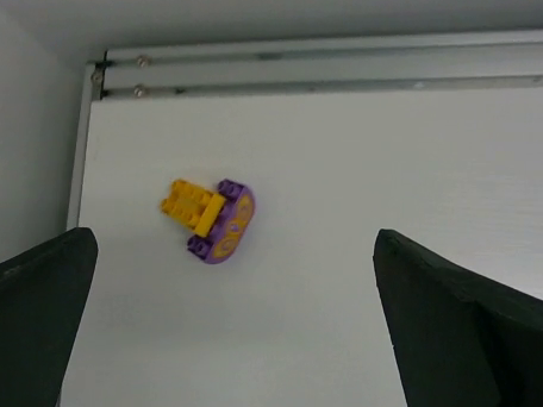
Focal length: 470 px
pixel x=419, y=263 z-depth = 4.4 inches
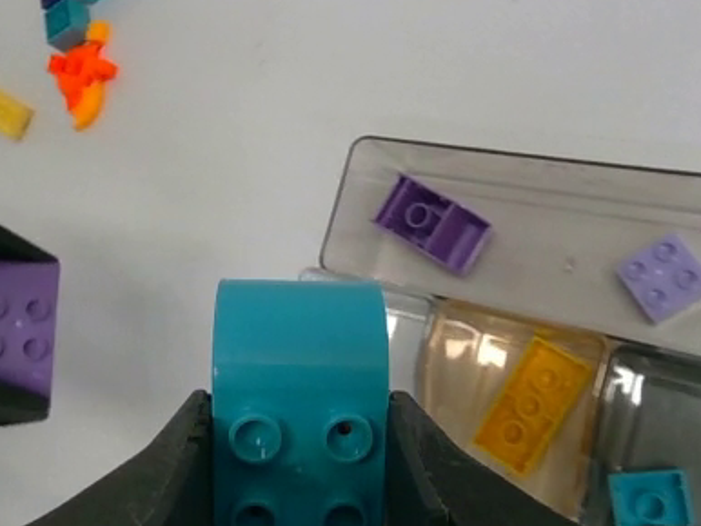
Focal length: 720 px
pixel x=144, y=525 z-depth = 3.1 inches
